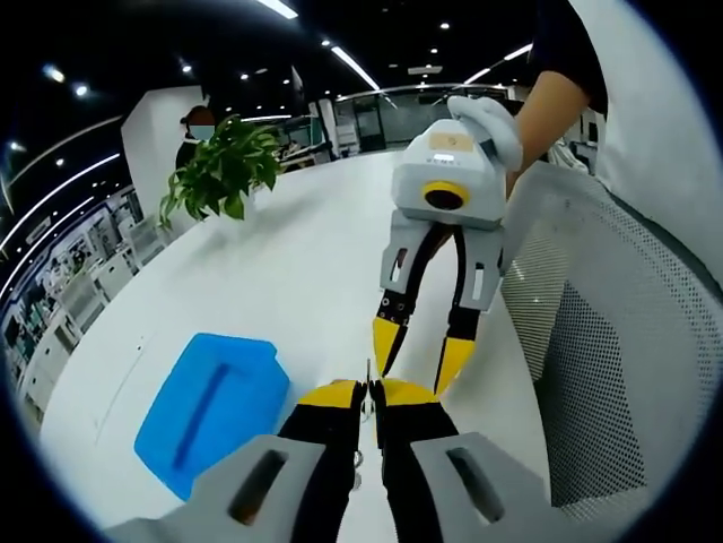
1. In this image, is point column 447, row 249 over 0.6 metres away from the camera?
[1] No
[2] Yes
[1]
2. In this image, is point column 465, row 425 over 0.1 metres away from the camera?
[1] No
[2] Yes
[2]
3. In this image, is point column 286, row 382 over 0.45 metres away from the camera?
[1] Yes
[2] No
[2]
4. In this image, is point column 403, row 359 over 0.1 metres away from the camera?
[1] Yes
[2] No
[1]
